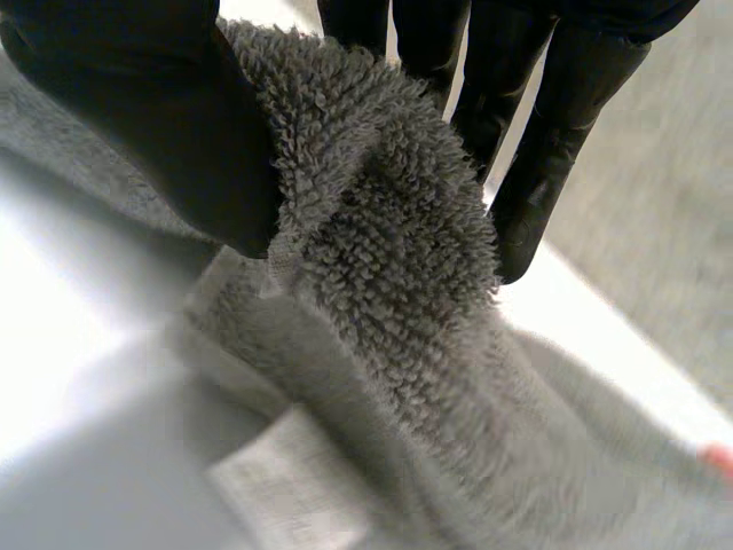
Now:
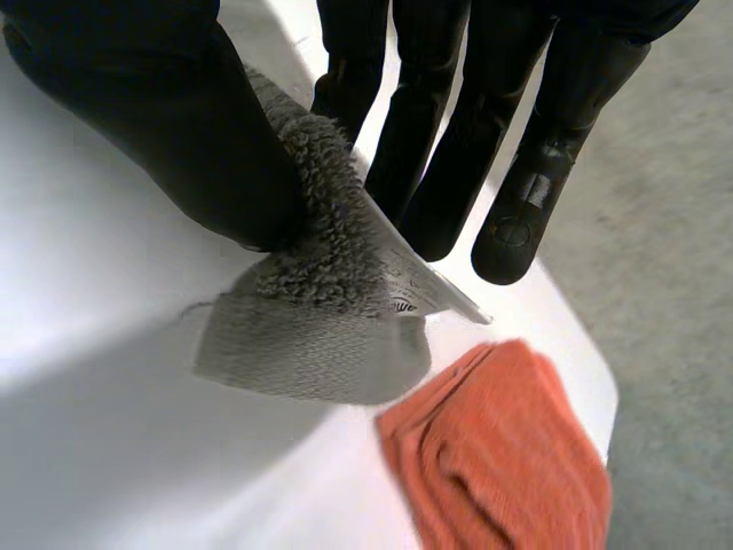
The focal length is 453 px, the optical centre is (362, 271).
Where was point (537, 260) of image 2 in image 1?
[635, 331]
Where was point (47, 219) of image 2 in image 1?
[118, 416]
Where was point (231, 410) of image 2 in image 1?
out of view
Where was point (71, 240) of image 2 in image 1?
[156, 442]
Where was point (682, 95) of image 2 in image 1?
out of view
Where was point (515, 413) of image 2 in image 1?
out of view
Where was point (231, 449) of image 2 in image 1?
out of view
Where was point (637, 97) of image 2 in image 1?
[714, 137]
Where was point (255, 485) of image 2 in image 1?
out of view
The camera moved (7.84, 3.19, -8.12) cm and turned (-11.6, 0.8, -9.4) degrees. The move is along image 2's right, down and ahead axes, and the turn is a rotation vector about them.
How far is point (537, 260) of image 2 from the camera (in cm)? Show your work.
Match in image 1: (635, 331)
Lens distortion: small
Corrected for the turn = (635, 331) rotated by (11.6, -0.8, 9.4) degrees = (617, 281)
Parallax in x = 617 - 537 = 80 px
Pixels from centre = 617 - 362 = 255 px
Depth = (focal length * move right - pixels from centre * move ahead) / parallax = (453 * 7.84 - 255 * (-8.12)) / 80 = (3551.52 - (-2070.6)) / 80 = 5622.12 / 80 = 70.3 cm
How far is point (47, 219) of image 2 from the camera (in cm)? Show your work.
Match in image 1: (118, 416)
Lens distortion: small
Corrected for the turn = (118, 416) rotated by (11.6, -0.8, 9.4) degrees = (106, 280)
Parallax in y = 280 - 219 = 61 px
Pixels from centre = 280 - 271 = 9 px
Depth = (focal length * move down - pixels from centre * move ahead) / parallax = (453 * 3.19 - 9 * (-8.12)) / 61 = (1445.07 - (-73.08)) / 61 = 1518.15 / 61 = 24.9 cm
